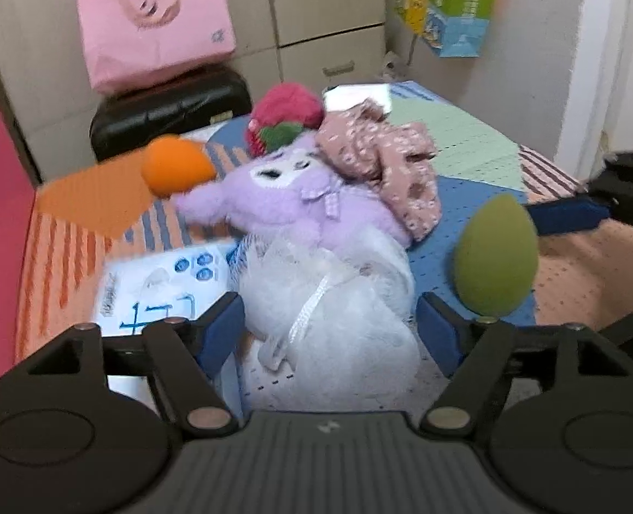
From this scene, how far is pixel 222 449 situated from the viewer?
55 millimetres

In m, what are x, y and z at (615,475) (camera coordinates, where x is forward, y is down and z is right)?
(0.041, 0.034, 0.043)

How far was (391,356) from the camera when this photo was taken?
0.13 m

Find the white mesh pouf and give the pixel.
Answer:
(333, 305)

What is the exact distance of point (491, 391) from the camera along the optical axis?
7.0 cm

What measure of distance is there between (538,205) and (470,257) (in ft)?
0.17

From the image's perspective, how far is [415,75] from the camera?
1.05 meters

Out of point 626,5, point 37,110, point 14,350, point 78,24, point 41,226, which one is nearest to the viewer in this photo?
point 14,350

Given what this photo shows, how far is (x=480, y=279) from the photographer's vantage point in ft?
0.56

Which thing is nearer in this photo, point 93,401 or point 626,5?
point 93,401

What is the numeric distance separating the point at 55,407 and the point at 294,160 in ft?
0.61

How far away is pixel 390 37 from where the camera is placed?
1.07 metres

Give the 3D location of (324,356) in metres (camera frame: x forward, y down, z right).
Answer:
(0.126, 0.031, 0.002)

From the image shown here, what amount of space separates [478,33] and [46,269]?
32.82 inches

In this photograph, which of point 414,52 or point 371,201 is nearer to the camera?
point 371,201

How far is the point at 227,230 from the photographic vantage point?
0.792 ft

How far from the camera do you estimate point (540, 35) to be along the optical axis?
1.937 feet

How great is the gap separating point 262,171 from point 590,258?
193 mm
